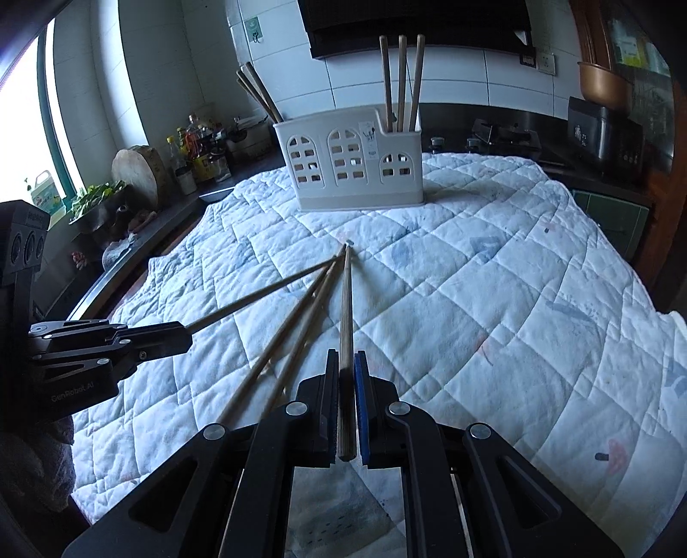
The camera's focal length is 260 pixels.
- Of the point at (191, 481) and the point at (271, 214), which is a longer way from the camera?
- The point at (271, 214)
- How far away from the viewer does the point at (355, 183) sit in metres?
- 0.337 metres
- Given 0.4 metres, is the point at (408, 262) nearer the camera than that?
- Yes
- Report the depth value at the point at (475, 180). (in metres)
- 0.388 metres
